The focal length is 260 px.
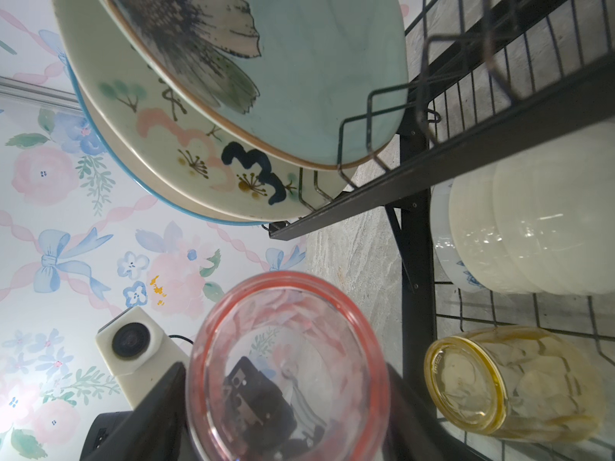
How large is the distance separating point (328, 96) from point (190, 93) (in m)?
0.086

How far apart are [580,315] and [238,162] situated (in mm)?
308

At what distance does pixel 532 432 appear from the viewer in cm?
19.7

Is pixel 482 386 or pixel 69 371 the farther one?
pixel 69 371

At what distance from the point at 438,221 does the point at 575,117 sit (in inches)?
6.96

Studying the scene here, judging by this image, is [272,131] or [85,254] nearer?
[272,131]

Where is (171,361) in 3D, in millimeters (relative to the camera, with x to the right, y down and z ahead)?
(-98, 88, 175)

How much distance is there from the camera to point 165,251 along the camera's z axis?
26.72 inches

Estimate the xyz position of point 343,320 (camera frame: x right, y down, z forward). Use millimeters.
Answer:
(11, 29, 89)

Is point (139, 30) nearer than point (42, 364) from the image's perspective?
Yes

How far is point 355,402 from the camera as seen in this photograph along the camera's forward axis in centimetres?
8.0

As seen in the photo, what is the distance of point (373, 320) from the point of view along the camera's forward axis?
0.483m

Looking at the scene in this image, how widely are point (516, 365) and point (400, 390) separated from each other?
180 mm

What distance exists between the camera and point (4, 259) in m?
0.517

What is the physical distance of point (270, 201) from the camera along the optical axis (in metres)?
0.158

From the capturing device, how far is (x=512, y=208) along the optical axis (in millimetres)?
189

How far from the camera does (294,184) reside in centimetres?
17.5

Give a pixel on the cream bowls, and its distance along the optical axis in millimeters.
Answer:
(569,208), 169 millimeters
